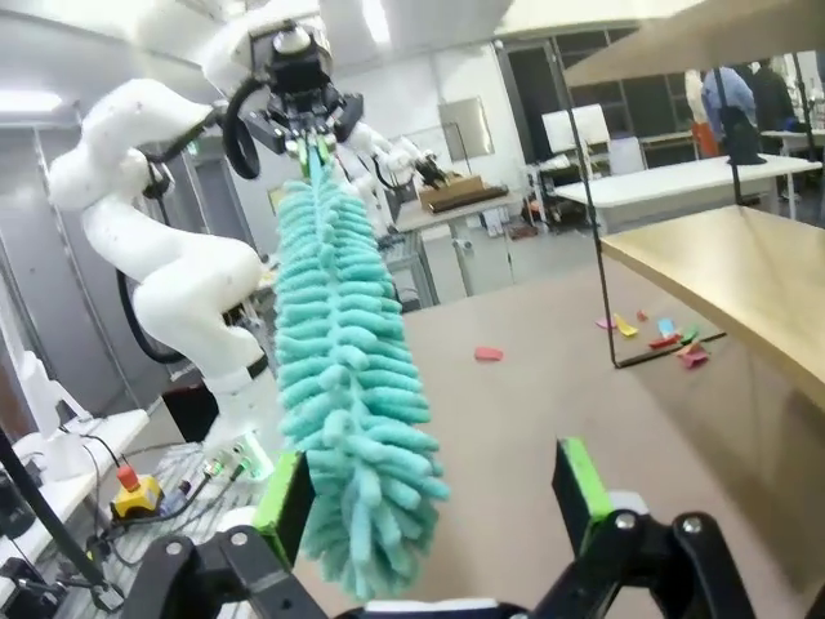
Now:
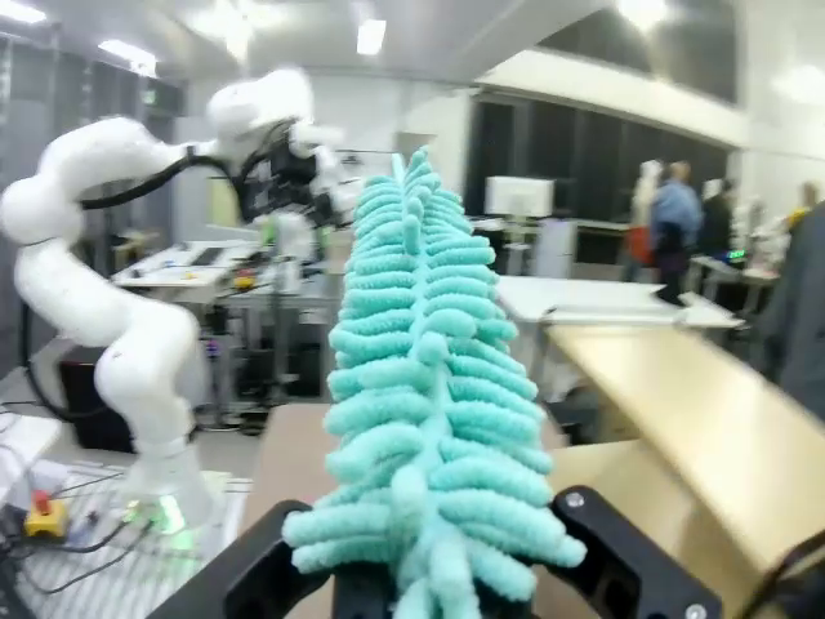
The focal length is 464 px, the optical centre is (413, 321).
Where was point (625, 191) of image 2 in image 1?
[681, 96]
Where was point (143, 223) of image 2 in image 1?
hidden
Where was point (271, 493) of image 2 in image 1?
hidden
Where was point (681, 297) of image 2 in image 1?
[754, 155]
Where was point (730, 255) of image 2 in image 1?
[795, 123]
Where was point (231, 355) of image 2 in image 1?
hidden
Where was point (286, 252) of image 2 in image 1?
hidden
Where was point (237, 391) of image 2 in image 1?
hidden
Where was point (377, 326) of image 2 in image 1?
moved
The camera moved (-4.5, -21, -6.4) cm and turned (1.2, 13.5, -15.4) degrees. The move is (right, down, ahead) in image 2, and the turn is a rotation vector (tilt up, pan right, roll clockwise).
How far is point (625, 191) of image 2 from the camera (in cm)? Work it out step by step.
Match in image 1: (681, 96)
Lens distortion: too large to triangulate
Estimated depth ≈ 616.1 cm
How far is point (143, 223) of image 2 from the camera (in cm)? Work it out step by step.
Match in image 1: hidden, so can't triangulate
Estimated depth ≈ 520.2 cm
